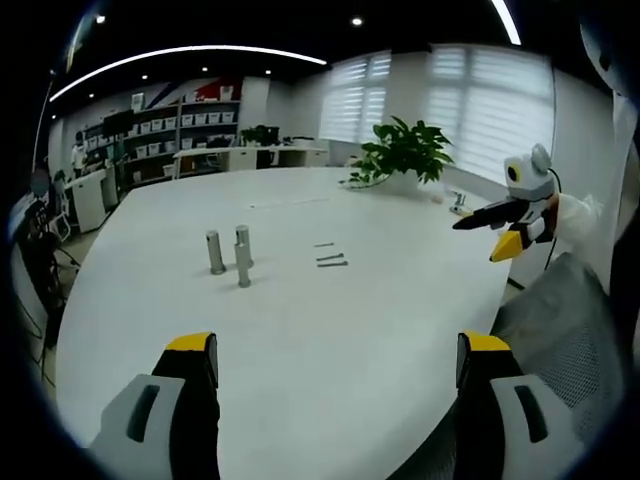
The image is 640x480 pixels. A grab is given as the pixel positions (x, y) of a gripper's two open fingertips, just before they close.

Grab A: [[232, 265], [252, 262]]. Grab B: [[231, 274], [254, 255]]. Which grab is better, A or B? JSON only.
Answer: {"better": "A", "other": "blocked"}

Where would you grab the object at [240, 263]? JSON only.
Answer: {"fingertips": [[229, 267], [255, 264]]}

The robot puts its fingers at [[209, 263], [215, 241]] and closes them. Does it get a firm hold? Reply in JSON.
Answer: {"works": true}

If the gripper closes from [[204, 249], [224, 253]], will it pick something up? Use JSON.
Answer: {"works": true}

